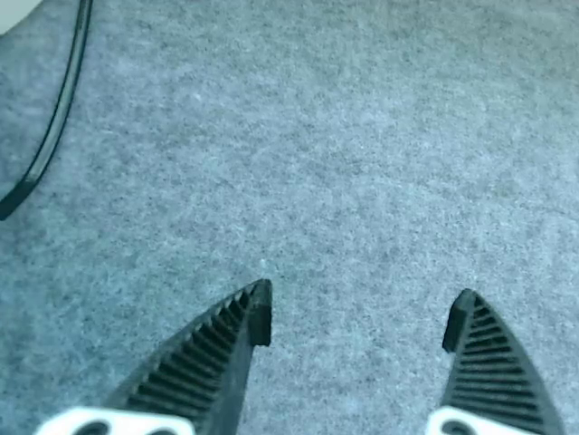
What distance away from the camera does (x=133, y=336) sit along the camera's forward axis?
0.475 ft

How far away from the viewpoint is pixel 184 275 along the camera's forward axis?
157mm

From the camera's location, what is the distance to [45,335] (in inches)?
5.46

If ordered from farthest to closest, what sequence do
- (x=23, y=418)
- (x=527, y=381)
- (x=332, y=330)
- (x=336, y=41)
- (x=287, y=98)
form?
(x=336, y=41), (x=287, y=98), (x=332, y=330), (x=23, y=418), (x=527, y=381)

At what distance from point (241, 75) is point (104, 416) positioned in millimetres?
164

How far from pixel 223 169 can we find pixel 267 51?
0.073 metres

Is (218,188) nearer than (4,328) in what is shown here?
No

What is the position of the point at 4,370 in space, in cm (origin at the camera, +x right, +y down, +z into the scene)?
(-9.6, 4.9, 13.2)

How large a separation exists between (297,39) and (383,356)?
0.533ft

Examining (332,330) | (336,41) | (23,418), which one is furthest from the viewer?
(336,41)

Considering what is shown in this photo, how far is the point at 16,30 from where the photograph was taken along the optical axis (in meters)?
0.180

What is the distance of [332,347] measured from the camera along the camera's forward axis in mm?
160

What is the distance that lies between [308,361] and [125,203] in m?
0.095

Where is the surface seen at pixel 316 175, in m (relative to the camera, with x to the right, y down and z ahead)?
(0.008, -0.020, 0.187)

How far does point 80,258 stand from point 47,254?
0.036 feet

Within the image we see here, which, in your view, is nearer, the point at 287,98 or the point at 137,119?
the point at 137,119

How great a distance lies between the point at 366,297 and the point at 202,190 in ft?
0.270

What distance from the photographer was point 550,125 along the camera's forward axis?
0.774ft

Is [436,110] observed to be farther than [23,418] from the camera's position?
Yes

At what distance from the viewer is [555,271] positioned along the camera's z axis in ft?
0.650

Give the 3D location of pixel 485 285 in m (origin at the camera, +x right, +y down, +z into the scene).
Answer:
(0.084, 0.030, 0.186)

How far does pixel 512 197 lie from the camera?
0.686 feet

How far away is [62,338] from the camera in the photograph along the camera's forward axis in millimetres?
139
